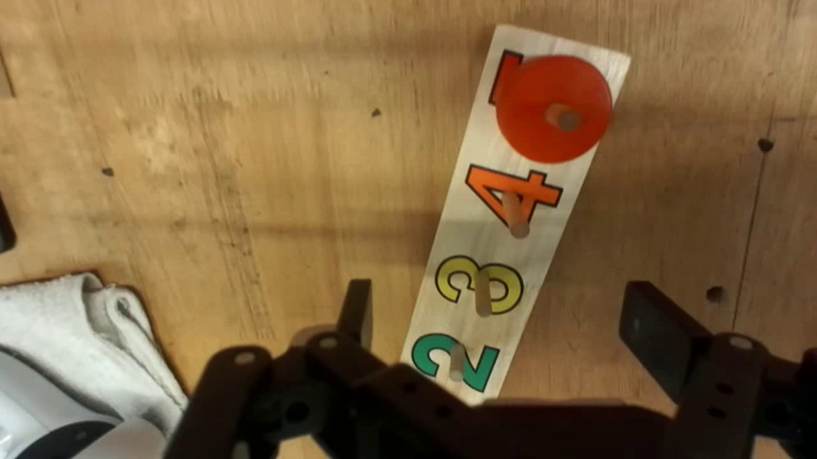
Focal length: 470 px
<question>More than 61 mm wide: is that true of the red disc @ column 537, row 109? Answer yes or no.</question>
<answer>No</answer>
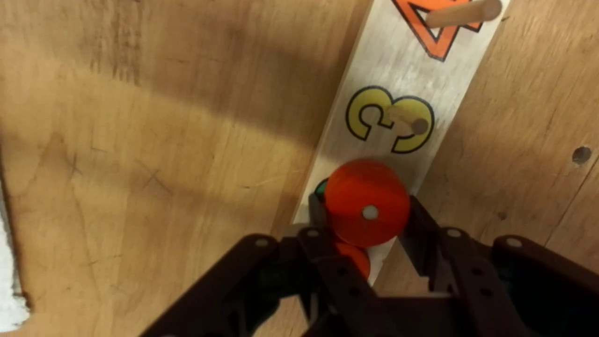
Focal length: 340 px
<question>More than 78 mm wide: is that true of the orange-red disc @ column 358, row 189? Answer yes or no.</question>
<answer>No</answer>
